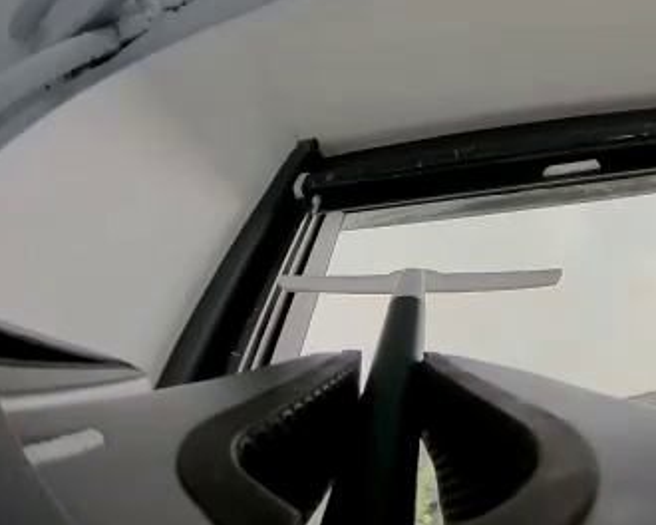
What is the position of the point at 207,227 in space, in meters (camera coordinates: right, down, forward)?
(-0.157, -0.042, 0.392)

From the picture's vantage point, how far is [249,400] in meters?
0.071

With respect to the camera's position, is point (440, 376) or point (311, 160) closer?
point (440, 376)

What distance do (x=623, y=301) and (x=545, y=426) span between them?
38.3 cm

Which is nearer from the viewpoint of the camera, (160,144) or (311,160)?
(160,144)

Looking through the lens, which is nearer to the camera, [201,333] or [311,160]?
[201,333]

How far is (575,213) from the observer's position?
352 mm

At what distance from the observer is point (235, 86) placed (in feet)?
1.401

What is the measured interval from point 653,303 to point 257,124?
63.7 centimetres

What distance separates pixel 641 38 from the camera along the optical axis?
0.211 meters

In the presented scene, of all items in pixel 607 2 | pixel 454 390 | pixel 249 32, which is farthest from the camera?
pixel 249 32

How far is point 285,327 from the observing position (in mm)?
385

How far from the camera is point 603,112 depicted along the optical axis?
328mm

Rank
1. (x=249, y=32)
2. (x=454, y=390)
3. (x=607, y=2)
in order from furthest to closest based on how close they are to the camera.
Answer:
(x=249, y=32) > (x=607, y=2) > (x=454, y=390)

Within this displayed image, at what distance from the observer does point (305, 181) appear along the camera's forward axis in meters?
0.476

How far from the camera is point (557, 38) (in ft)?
0.903

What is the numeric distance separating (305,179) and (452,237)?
0.835 feet

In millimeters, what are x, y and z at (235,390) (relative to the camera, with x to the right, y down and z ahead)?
(-24, 32, 76)

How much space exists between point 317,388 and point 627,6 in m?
0.576

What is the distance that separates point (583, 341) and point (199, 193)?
509 mm

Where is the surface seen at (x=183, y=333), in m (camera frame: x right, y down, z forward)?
(-0.165, 0.083, 0.347)

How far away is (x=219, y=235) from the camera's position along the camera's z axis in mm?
407

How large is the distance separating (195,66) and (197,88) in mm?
33
